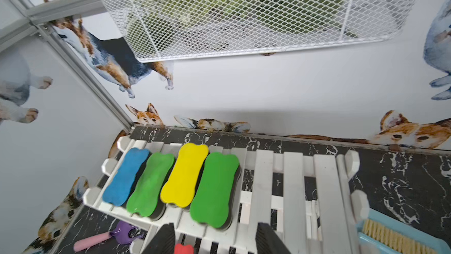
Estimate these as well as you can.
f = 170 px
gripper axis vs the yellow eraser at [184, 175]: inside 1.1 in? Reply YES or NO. NO.
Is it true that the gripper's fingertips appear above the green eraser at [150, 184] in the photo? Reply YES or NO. NO.
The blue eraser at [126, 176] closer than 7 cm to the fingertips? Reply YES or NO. NO.
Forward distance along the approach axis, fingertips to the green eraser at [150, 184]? Close to 89 mm.
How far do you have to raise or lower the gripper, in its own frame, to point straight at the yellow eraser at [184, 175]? It's 38 mm down.
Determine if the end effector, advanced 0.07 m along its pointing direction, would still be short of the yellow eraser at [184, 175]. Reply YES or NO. YES.
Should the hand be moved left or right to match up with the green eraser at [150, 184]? Left, as far as I can tell.
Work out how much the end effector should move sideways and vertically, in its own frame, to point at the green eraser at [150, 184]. Move 76 mm left and 48 mm down.
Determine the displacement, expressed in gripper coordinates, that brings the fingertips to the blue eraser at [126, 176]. Move the gripper 112 mm left, 51 mm down and 105 mm forward.
